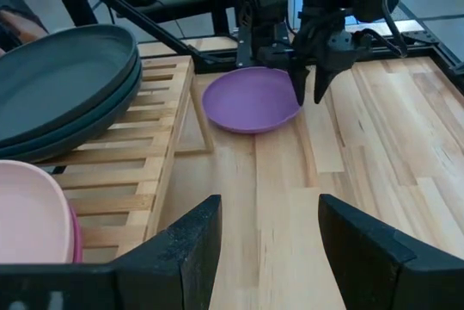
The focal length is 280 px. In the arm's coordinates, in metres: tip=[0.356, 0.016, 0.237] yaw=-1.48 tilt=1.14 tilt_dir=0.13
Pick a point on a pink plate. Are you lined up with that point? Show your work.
Pink plate: pixel (13, 214)
Going straight down, the gripper lands: below the picture
Offset right in the picture ≈ -0.182 m
Offset up in the picture ≈ 0.044 m
Picture right, in the arm's axes = (cos(yaw), sin(yaw)) = (cos(-1.48), sin(-1.48)) = (0.091, -0.996)
Picture up, in the arm's axes = (-sin(yaw), cos(yaw)) = (0.996, 0.091)
Move = offset right × picture right + offset up × picture up = -0.182 × (0.091, -0.996) + 0.044 × (0.996, 0.091) = (0.027, 0.185) m
New position = tip + move = (0.356, 0.016) + (0.027, 0.185) = (0.383, 0.201) m
Length of the move = √(0.027² + 0.185²) = 0.187 m
Lined up (within 0.02 m)? 0.187 ≥ 0.02, so no
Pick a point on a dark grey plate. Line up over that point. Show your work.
Dark grey plate: pixel (51, 73)
Going straight down, the gripper lands: below the picture
Offset right in the picture ≈ -0.229 m
Offset up in the picture ≈ 0.213 m
Picture right, in the arm's axes = (cos(yaw), sin(yaw)) = (cos(-1.48), sin(-1.48)) = (0.091, -0.996)
Picture up, in the arm's axes = (-sin(yaw), cos(yaw)) = (0.996, 0.091)
Move = offset right × picture right + offset up × picture up = -0.229 × (0.091, -0.996) + 0.213 × (0.996, 0.091) = (0.191, 0.247) m
New position = tip + move = (0.356, 0.016) + (0.191, 0.247) = (0.547, 0.263) m
Length of the move = √(0.191² + 0.247²) = 0.312 m
Lined up to begin with (within 0.02 m)? 0.312 ≥ 0.02, so no
